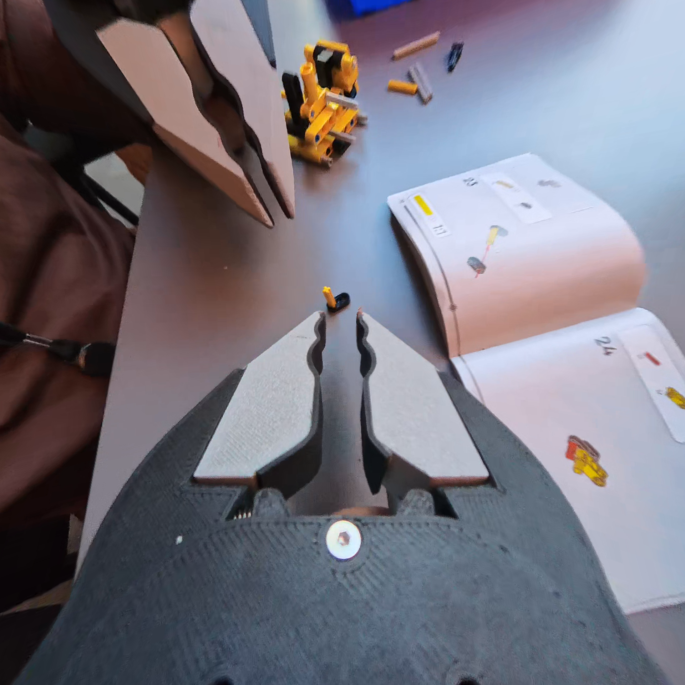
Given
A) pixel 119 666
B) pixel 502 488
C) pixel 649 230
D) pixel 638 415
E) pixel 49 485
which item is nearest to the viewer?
pixel 119 666

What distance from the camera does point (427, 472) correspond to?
6.5cm

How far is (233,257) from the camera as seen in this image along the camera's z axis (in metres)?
0.204

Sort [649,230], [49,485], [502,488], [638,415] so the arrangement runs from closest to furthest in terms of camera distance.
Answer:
[502,488]
[638,415]
[649,230]
[49,485]

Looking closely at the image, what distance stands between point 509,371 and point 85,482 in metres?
0.384

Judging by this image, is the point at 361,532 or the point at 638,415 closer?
the point at 361,532

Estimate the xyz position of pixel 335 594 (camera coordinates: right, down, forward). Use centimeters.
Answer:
(-0.1, 3.8, 4.3)

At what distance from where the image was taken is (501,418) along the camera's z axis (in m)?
0.142

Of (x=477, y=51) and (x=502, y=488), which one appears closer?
(x=502, y=488)

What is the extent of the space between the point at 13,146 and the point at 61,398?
9.06 inches

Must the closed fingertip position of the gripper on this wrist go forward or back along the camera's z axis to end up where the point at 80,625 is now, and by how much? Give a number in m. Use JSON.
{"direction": "back", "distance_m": 0.109}

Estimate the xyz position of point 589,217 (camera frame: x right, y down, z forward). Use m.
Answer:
(0.128, -0.065, 0.149)

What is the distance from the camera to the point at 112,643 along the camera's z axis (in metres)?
0.039

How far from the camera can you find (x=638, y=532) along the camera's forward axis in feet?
0.403

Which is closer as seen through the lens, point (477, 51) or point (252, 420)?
point (252, 420)

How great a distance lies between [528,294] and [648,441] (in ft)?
0.276

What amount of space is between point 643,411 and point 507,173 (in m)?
0.150

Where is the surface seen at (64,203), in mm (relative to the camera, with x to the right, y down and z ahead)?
(-277, -139, 286)

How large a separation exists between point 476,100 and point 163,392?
302mm

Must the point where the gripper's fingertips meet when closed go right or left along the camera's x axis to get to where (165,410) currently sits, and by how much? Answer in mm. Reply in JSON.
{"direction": "left", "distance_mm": 108}

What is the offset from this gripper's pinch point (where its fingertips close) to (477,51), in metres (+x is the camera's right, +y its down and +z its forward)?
(0.108, -0.218, 0.077)

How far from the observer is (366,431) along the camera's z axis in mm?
75

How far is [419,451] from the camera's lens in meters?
0.069

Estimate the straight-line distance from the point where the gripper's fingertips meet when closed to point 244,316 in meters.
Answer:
0.073

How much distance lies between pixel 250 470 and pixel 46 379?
268mm

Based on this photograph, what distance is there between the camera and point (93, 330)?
0.847 feet

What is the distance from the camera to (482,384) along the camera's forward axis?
14.7cm
